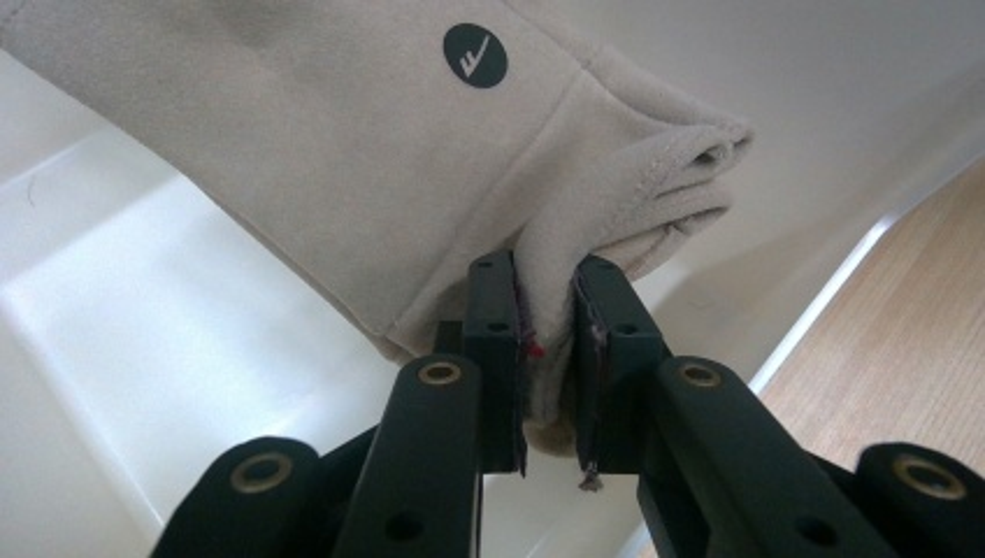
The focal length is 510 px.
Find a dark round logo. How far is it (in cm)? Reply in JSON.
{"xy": [472, 47], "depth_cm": 13.8}
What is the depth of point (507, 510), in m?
0.165
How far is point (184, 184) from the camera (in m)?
0.226
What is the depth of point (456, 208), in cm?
13.2
